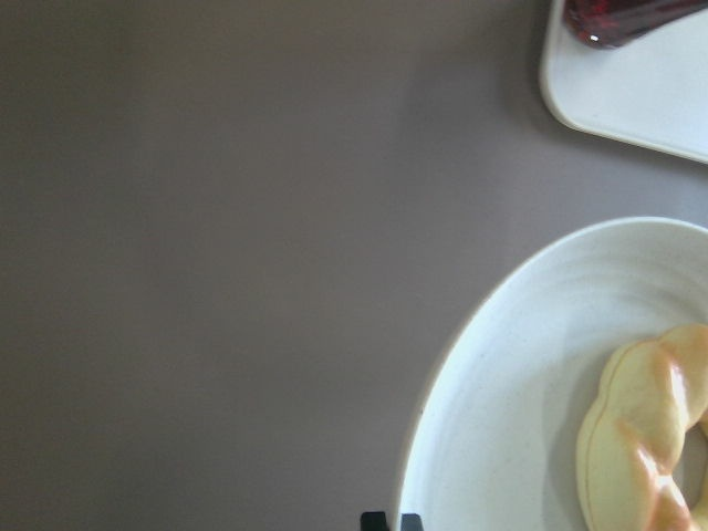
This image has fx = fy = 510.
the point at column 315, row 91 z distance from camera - 0.29 m
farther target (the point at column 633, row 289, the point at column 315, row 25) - the point at column 315, row 25
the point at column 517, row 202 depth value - 0.34 m
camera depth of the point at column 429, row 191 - 0.32 m
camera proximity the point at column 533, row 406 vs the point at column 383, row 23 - the point at column 533, row 406
